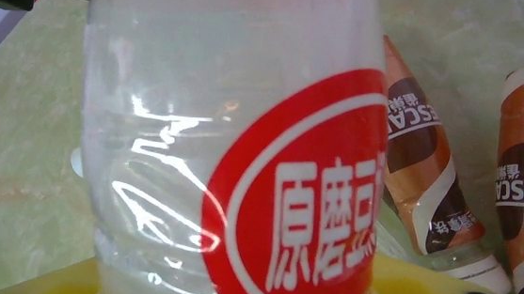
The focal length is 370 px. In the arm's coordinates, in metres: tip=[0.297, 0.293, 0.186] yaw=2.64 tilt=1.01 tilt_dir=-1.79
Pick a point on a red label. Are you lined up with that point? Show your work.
Red label: at (298, 210)
Spot straight below the gripper: (232, 259)
Gap right in the picture: about 0.029 m
Gap up in the picture: about -0.002 m
Picture right, in the arm's axes = (cos(yaw), sin(yaw)) = (cos(2.64), sin(2.64)) = (-0.877, 0.481)
Picture up, in the arm's axes = (-sin(yaw), cos(yaw)) = (-0.481, -0.877)
Move = gap right * picture right + gap up * picture up = 0.029 * (-0.877, 0.481) + (-0.002) * (-0.481, -0.877) = (-0.024, 0.016) m
Target = tip + move = (0.297, 0.293) + (-0.024, 0.016) = (0.273, 0.309) m
Length of the move = sqrt((-0.024)^2 + 0.016^2) = 0.029 m
Lined up (within 0.02 m)? 0.029 >= 0.02, so no
